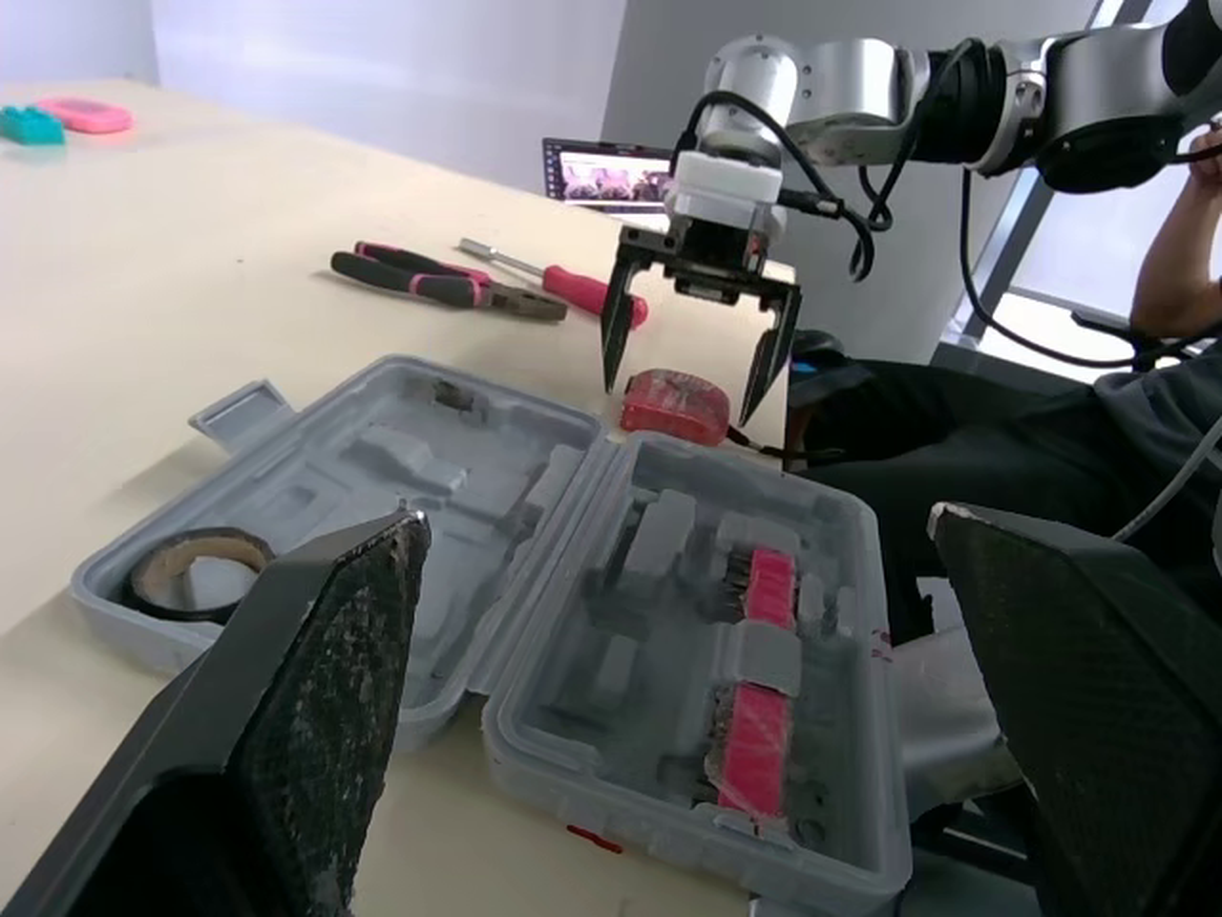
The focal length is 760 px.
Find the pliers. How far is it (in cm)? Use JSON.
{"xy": [379, 266], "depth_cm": 46.8}
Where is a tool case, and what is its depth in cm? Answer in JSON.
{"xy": [575, 600], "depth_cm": 25.5}
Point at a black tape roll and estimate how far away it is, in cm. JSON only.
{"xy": [172, 558], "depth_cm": 22.3}
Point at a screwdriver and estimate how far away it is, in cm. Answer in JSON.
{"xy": [583, 291], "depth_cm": 51.5}
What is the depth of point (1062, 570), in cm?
7.6
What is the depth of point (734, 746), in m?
0.22
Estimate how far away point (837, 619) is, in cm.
28.1
